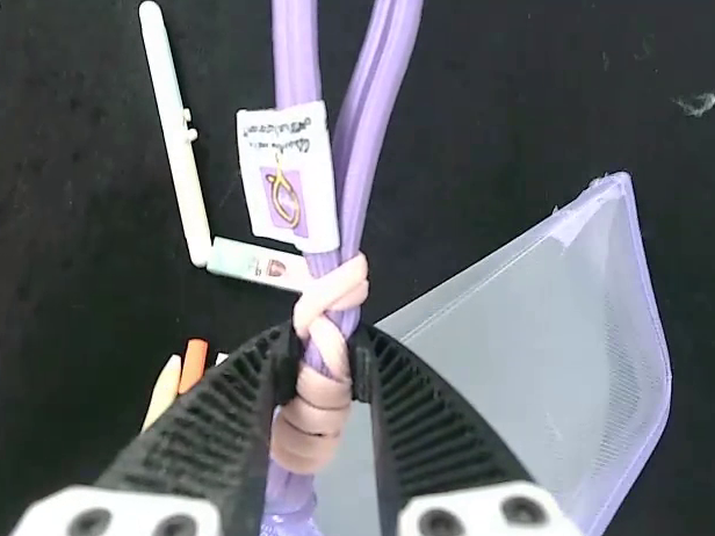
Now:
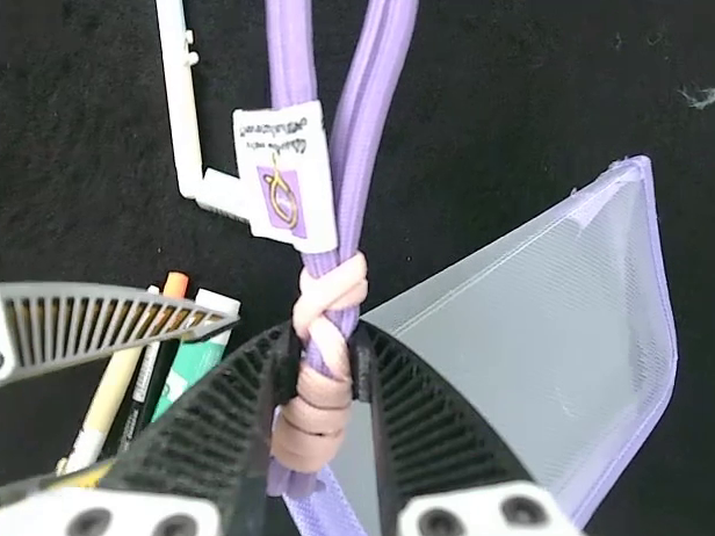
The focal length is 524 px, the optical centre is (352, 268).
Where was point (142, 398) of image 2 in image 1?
hidden
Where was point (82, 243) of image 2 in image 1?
[106, 319]
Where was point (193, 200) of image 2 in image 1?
[204, 267]
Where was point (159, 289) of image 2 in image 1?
[180, 357]
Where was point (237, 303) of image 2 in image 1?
hidden
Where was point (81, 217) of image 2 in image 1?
[103, 295]
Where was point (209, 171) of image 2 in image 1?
[217, 238]
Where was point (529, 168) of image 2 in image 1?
[529, 198]
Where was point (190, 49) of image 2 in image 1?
[189, 126]
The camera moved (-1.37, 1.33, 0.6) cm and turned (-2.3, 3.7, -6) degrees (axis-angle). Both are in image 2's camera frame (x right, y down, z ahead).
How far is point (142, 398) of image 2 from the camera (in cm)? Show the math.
In image 1: hidden, so can't triangulate
Estimated depth ≈ 24.2 cm
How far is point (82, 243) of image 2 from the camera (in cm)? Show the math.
In image 1: (106, 319)
Lens distortion: small
With the camera's turn undone = (106, 319) rotated by (2.3, -3.7, 6) degrees = (61, 271)
Disparity in y = 271 - 243 = 28 px
Pixels from centre = 271 - 268 = 3 px
Depth = (focal length * move down - pixels from centre * move ahead) / disparity = (524 * 1.33 - 3 * 0.6) / 28 = (696.92 - 1.8) / 28 = 695.12 / 28 = 24.8 cm
